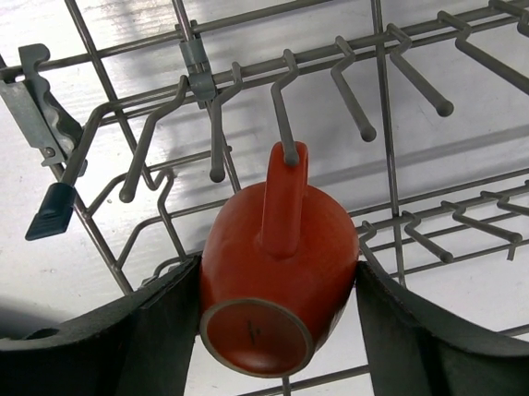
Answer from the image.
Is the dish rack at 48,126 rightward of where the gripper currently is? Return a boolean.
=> false
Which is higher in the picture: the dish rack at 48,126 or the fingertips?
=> In the picture, the dish rack at 48,126 appears higher than the fingertips.
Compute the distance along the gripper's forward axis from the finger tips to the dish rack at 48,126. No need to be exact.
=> The dish rack at 48,126: 3 centimeters.
